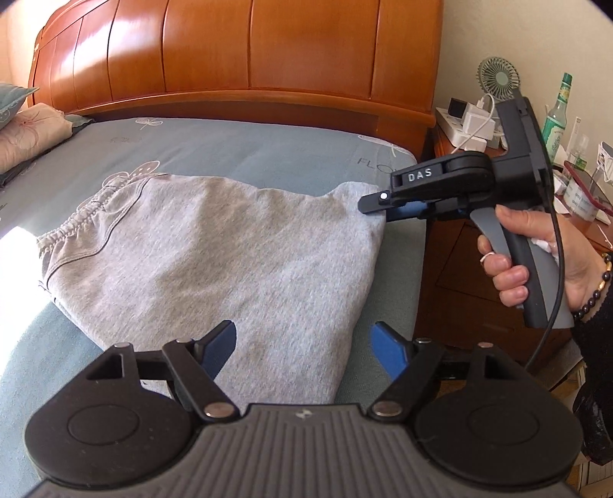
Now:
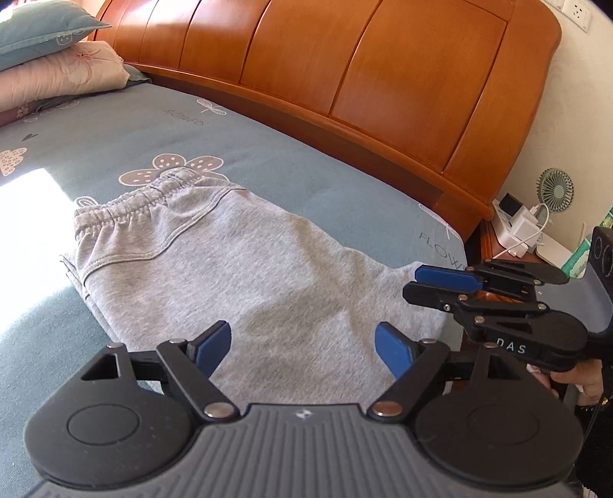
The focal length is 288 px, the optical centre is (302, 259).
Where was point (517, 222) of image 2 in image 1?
[466, 120]
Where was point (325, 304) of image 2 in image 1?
[241, 241]
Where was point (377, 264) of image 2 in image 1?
[296, 195]
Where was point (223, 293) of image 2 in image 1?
[147, 258]
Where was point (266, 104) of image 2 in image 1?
[192, 100]
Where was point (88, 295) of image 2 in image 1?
[54, 297]
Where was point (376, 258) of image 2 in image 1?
[307, 192]
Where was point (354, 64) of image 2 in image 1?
[254, 34]
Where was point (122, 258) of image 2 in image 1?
[71, 259]
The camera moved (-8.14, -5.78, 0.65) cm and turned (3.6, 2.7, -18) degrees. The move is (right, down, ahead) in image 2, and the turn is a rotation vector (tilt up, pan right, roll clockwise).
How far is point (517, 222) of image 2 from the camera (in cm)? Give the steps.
Match in image 1: (466, 120)
Lens distortion: too large to triangulate
Estimated depth ≈ 46.6 cm
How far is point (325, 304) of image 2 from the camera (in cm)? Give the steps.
Match in image 1: (241, 241)
Lens distortion: small
Corrected for the turn = (241, 241) rotated by (-3.6, -2.7, 18) degrees = (233, 239)
Disparity in x = 233 - 325 = -92 px
Pixels from centre = 233 - 302 = -69 px
Depth = (focal length * move right - pixels from centre * move ahead) / disparity = (288 * (-8.14) - (-69) * 0.65) / (-92) = (-2344.32 - (-44.85)) / (-92) = -2299.47 / (-92) = 25.0 cm
